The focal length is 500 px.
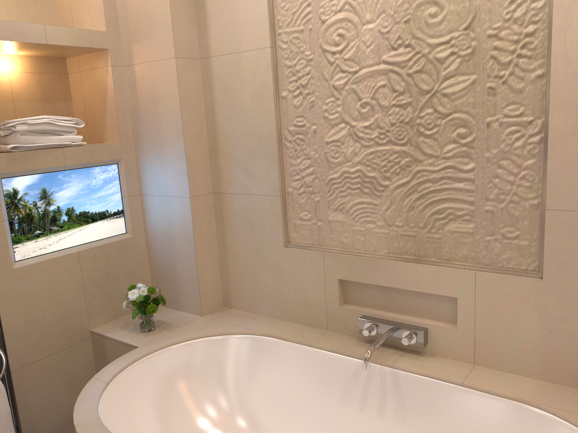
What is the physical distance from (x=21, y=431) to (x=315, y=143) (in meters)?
1.78

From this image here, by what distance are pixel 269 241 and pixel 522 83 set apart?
4.05 feet

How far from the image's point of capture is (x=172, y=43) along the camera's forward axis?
224 centimetres

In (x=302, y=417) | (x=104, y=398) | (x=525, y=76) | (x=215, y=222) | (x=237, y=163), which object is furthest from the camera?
(x=215, y=222)

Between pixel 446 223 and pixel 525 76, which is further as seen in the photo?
pixel 446 223

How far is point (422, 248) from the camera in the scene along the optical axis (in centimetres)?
192

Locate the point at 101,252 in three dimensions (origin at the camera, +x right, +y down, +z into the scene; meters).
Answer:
(-0.91, 0.17, 2.43)

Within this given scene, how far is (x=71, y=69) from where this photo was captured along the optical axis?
8.53 feet

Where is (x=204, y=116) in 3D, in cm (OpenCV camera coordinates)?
(-41, -48, 241)

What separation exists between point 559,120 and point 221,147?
144cm

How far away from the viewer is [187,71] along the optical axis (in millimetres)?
2309

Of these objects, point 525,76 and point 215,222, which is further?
point 215,222

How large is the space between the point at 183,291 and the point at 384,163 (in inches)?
48.3

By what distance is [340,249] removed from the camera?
2132 mm

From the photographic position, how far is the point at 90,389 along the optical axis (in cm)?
186

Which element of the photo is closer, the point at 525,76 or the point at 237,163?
the point at 525,76

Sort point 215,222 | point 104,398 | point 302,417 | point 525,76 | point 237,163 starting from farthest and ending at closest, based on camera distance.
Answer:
point 215,222 > point 237,163 > point 302,417 > point 104,398 > point 525,76

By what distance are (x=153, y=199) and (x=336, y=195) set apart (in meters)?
0.99

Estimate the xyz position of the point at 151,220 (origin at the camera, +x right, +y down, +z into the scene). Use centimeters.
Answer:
(-71, 2, 258)

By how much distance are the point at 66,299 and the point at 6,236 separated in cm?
40

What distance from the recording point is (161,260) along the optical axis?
259 centimetres

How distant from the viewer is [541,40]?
1550 mm

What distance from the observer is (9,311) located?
82.6 inches
